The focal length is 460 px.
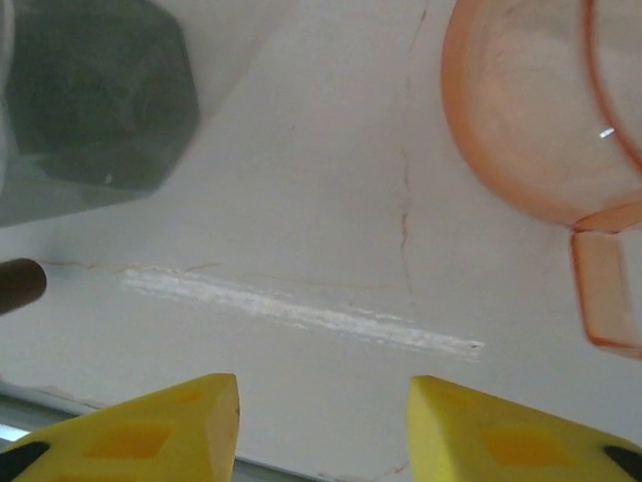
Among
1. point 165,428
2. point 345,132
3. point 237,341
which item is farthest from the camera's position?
point 237,341

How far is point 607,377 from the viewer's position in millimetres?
174

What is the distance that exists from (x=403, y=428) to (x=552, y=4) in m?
0.169

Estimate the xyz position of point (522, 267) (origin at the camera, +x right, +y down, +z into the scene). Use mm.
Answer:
(75, 10, 170)

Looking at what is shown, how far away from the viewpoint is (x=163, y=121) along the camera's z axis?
0.159m

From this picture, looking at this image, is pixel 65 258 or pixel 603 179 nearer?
pixel 603 179

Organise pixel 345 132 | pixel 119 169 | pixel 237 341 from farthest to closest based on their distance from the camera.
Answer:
pixel 237 341 > pixel 345 132 > pixel 119 169

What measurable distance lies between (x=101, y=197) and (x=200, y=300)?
63 millimetres

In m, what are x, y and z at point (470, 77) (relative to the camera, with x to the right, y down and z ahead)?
(0.052, -0.057, 0.156)

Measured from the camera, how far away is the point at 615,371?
0.569 ft

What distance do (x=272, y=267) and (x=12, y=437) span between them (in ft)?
0.547

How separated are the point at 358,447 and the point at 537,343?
0.285 ft

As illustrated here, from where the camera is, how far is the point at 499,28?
0.504ft

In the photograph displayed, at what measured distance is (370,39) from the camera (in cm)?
16.1

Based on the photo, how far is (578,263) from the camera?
16.0 centimetres

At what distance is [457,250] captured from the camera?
6.79 inches

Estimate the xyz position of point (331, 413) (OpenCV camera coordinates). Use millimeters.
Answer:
(4, 74, 196)

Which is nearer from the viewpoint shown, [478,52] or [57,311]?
[478,52]

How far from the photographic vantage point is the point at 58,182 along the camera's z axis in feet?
0.389

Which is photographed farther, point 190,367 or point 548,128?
point 190,367

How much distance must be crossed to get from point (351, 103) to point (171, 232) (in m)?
0.090

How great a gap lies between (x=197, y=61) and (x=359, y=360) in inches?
5.31

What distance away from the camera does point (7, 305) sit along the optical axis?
0.541ft
